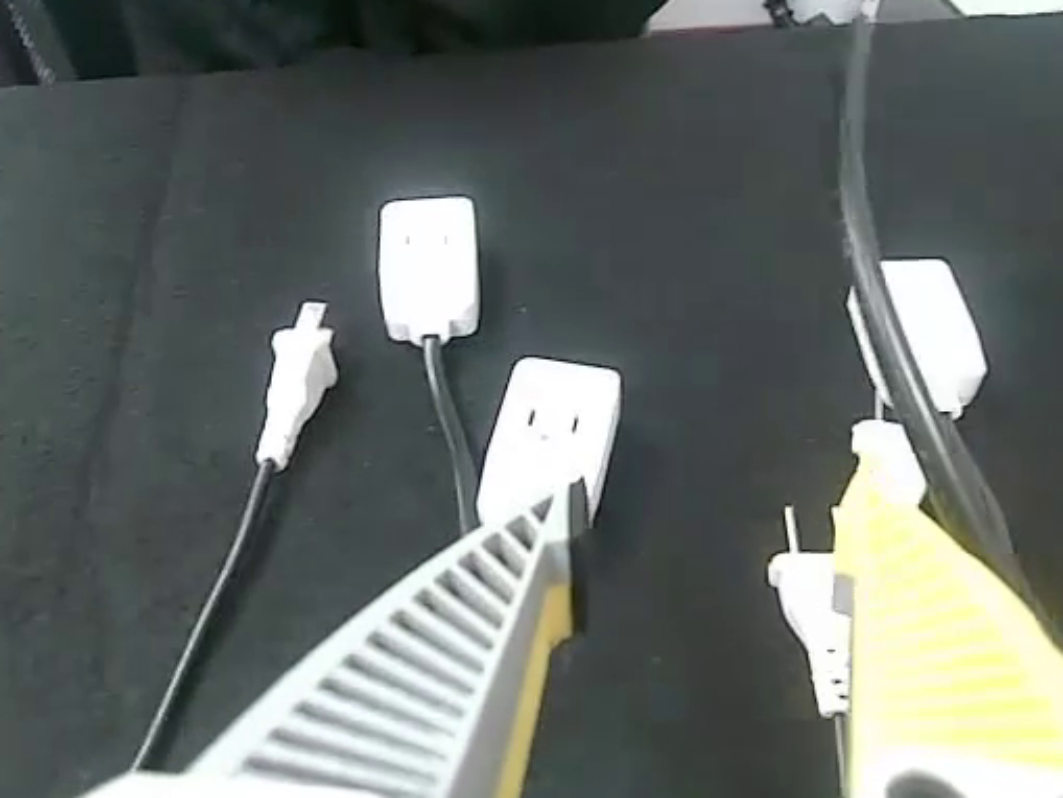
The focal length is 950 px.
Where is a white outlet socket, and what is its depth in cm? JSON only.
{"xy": [552, 429], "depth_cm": 25.5}
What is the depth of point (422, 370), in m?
0.293
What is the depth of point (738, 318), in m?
0.316
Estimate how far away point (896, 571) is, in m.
0.110
